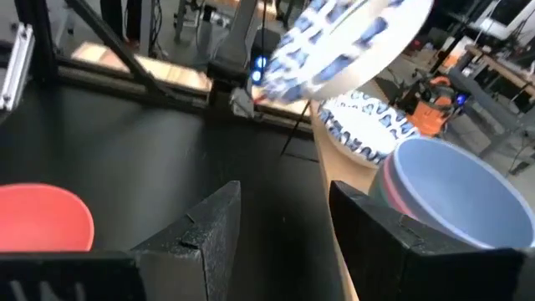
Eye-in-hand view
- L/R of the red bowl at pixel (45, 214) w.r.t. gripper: Left.
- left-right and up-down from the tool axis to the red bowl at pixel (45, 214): 12.1 inches left, then 6.0 inches down.
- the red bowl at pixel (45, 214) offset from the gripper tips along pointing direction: 8.3 inches.
